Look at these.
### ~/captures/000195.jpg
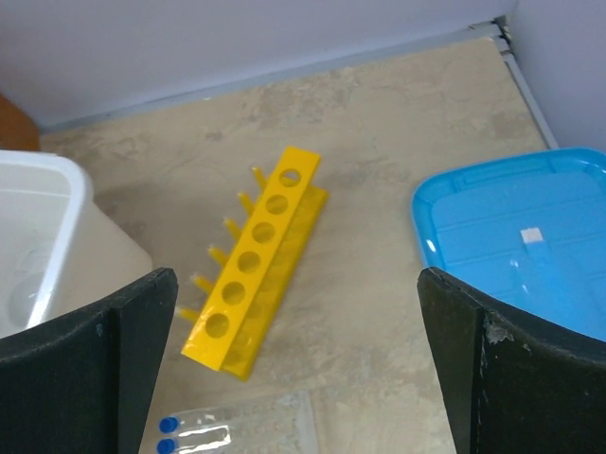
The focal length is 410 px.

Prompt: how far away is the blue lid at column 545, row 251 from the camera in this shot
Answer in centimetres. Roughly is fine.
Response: 43 centimetres

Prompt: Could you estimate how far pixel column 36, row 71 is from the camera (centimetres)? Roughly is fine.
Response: 53 centimetres

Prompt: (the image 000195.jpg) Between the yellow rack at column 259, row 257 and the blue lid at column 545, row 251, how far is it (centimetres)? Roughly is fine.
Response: 30 centimetres

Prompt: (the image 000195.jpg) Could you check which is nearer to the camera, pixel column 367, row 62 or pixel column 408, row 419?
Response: Pixel column 408, row 419

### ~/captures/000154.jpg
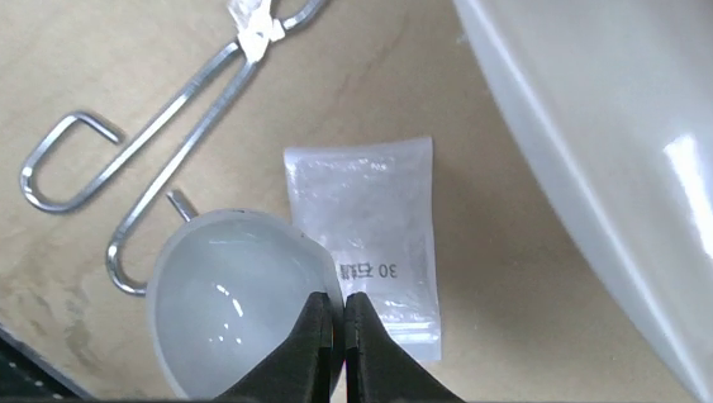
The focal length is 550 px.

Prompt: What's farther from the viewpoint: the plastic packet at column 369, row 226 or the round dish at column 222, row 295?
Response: The plastic packet

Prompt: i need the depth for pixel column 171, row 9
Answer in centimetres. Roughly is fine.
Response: 22 centimetres

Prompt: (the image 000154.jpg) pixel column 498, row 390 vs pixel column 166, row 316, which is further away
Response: Pixel column 498, row 390

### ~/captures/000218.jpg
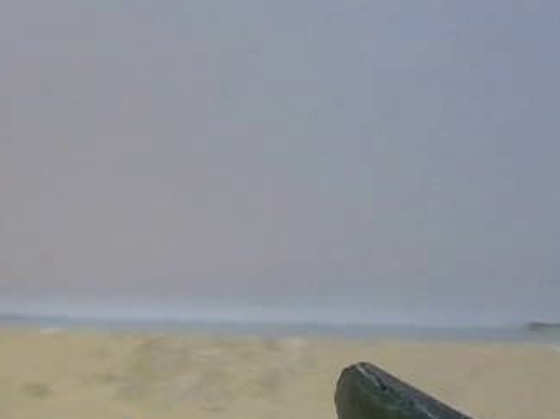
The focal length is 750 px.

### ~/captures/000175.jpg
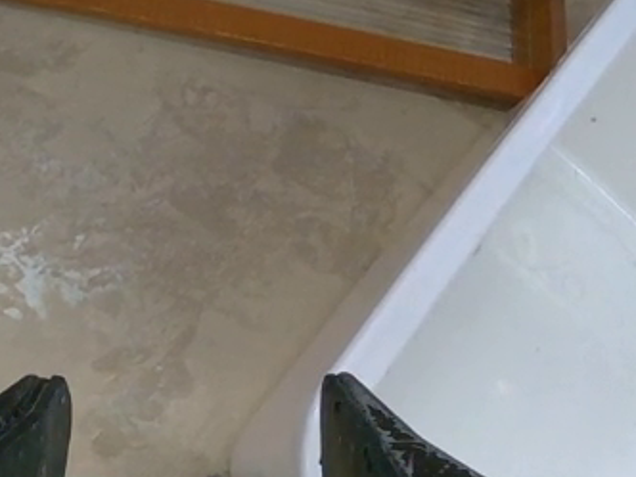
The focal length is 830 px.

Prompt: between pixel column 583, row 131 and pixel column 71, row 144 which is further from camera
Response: Pixel column 583, row 131

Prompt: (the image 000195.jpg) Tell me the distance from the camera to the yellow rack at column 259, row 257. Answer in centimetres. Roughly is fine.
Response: 38 centimetres

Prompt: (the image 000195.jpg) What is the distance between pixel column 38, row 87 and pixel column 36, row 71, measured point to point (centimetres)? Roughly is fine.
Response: 3 centimetres

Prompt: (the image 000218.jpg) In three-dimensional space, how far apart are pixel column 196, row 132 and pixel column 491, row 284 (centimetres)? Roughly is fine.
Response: 27 centimetres

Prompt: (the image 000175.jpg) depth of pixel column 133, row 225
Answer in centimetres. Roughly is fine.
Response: 40 centimetres

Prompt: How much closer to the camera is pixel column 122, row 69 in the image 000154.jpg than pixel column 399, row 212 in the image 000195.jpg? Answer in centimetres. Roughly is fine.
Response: 26 centimetres

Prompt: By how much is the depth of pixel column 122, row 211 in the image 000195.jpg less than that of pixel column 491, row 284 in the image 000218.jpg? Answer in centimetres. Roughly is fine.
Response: 11 centimetres

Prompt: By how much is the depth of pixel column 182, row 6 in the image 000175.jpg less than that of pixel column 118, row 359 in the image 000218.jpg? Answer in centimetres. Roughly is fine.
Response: 15 centimetres

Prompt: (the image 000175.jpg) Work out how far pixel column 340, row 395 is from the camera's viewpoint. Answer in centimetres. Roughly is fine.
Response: 13 centimetres

